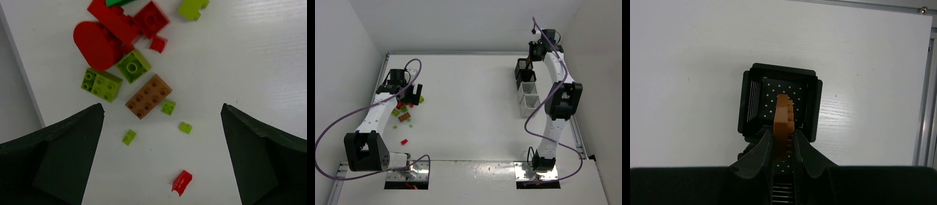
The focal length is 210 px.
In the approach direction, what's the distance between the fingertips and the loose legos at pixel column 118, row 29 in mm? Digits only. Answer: 118
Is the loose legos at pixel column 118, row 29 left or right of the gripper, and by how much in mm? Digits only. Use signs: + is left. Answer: 52
